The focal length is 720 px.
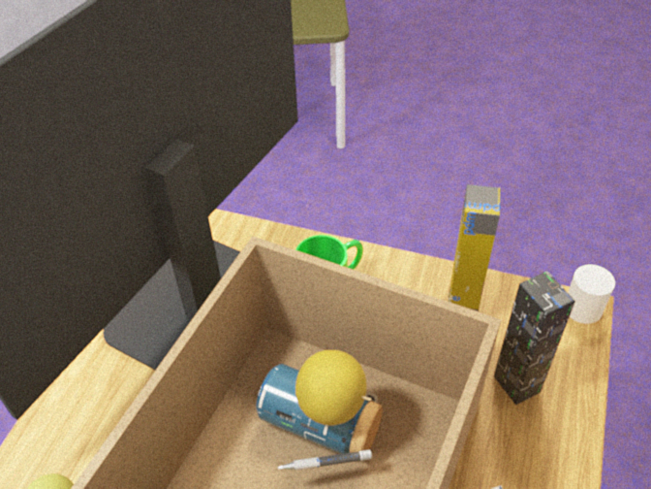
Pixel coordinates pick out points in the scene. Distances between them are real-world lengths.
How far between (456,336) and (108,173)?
41.0 centimetres

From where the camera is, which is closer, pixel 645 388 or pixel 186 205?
pixel 186 205

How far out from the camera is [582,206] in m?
2.367

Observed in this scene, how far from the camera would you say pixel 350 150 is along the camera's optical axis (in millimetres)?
2579

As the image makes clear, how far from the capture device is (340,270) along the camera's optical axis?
0.813 meters

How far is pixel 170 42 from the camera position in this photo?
2.417 feet

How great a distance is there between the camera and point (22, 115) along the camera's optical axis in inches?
23.65

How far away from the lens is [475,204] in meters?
0.825

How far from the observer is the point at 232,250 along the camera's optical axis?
1052 mm

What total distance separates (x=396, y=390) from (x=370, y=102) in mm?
2009

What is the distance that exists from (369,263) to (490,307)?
0.181 metres

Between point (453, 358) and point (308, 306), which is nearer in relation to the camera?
point (453, 358)

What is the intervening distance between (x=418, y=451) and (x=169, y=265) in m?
0.440

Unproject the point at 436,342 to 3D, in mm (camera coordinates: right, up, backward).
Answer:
(126, -111, -822)

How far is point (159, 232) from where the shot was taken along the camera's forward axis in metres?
0.842

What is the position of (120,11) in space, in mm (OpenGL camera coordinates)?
(-188, 213, -658)

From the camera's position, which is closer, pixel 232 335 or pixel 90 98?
pixel 90 98
